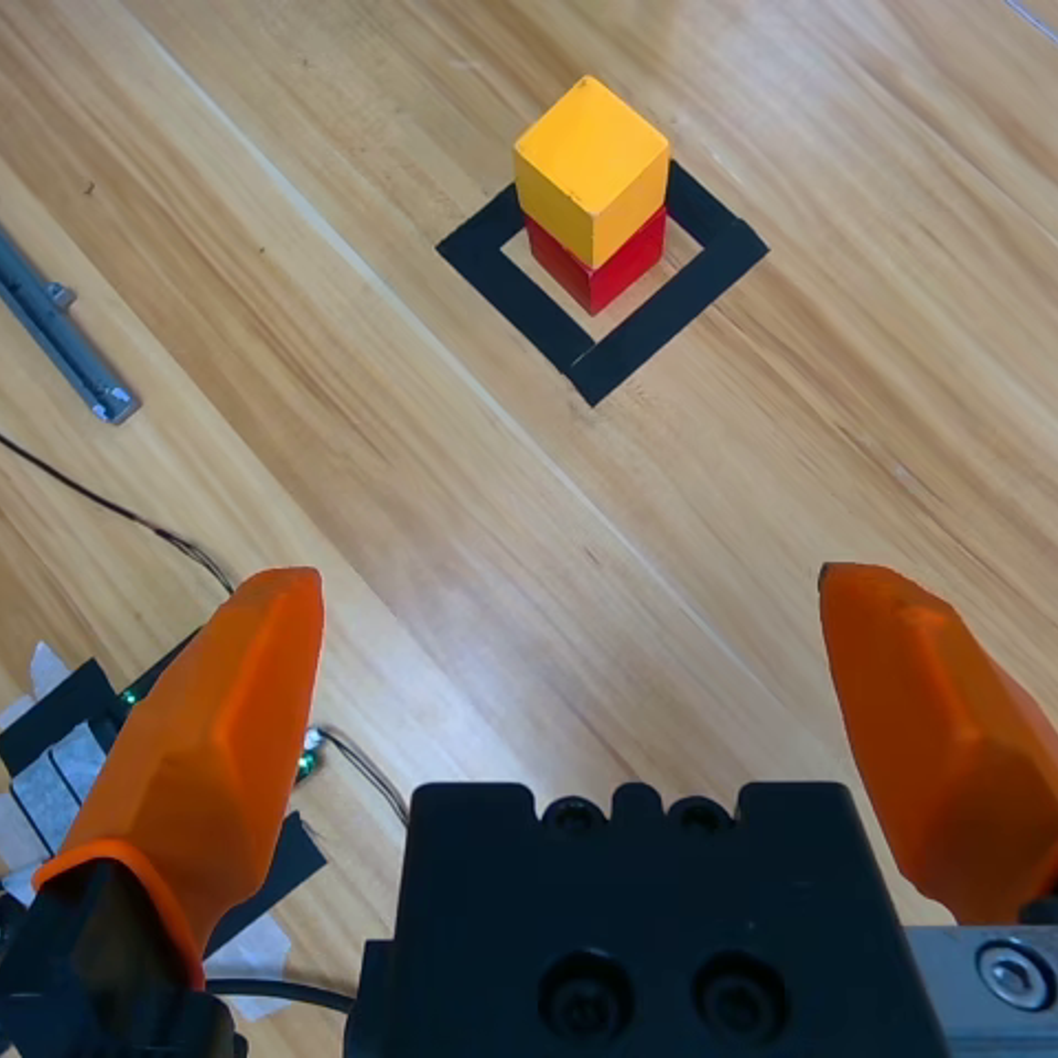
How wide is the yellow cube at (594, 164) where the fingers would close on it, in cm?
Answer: About 5.2 cm
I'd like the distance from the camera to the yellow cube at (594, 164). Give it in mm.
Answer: About 295 mm
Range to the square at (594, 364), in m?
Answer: About 0.366 m
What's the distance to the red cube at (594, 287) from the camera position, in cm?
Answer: About 34.5 cm
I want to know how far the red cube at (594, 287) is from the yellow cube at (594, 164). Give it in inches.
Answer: About 2.3 in
